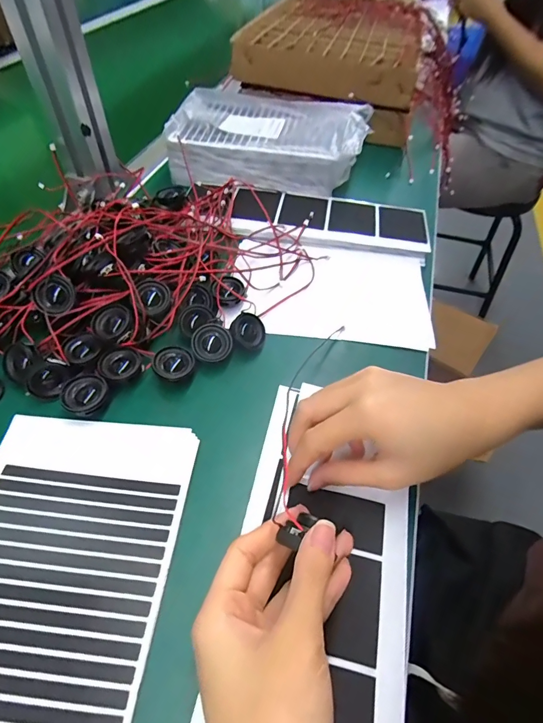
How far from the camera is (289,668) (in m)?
0.14

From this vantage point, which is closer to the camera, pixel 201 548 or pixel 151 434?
pixel 201 548

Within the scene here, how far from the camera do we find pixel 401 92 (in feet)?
1.67

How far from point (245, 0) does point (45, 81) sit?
2352 millimetres

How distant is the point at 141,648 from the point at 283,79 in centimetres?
63.3

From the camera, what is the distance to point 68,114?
0.36 metres

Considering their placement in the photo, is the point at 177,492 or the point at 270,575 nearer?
the point at 270,575

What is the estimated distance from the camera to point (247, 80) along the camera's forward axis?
555 mm

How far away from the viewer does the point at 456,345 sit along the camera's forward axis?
935 mm

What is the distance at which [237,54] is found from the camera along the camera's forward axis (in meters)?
0.53

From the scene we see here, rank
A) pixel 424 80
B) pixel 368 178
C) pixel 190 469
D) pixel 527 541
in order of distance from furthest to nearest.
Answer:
pixel 424 80 > pixel 368 178 > pixel 527 541 > pixel 190 469

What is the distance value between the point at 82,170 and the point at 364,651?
0.46 m

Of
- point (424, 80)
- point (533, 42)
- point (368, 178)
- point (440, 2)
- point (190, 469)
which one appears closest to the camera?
point (190, 469)

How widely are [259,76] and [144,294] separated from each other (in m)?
0.42

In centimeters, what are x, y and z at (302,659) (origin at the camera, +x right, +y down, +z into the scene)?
(1.1, 10.9, 14.5)

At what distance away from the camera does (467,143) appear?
929 mm

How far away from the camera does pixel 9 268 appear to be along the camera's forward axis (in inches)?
13.66

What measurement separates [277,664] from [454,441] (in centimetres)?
13.6

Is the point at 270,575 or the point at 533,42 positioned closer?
the point at 270,575

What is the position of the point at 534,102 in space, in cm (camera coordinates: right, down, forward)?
(55.9, -55.0, 83.9)

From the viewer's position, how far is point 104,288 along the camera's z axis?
32.3 cm

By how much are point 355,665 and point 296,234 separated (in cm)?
35.6

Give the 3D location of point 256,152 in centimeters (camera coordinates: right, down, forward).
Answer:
(-1.6, -22.7, 42.8)
